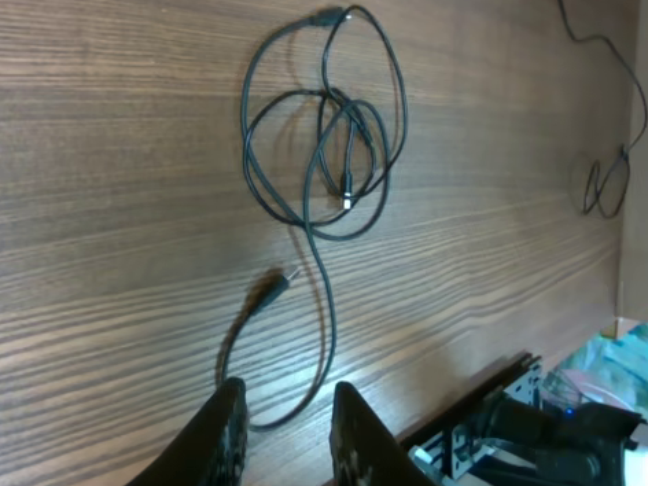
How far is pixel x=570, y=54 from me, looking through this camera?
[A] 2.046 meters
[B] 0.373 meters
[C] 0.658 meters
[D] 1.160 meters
[C]
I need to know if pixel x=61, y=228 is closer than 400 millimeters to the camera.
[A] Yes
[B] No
[A]
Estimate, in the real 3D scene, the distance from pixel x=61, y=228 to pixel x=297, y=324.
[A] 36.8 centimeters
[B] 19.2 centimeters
[B]
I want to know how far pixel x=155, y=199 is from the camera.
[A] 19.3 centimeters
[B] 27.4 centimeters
[B]
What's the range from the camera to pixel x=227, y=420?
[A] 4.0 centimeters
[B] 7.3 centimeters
[B]
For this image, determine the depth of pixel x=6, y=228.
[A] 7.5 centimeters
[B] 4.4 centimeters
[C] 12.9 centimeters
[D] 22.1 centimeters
[D]
